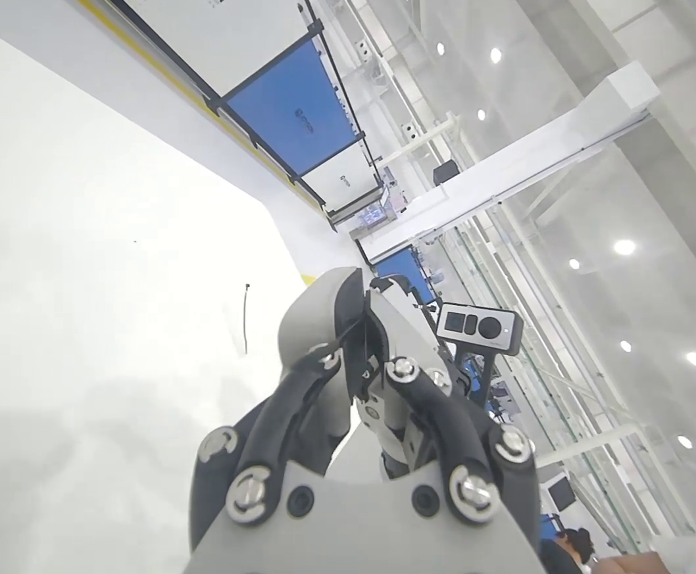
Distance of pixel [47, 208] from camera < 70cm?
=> Yes
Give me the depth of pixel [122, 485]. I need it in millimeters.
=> 228mm
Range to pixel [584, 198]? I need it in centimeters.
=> 301.0cm
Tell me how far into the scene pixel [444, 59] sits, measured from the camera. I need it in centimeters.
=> 399.2cm
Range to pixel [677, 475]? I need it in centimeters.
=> 329.0cm
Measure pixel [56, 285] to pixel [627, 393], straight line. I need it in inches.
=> 208.2in
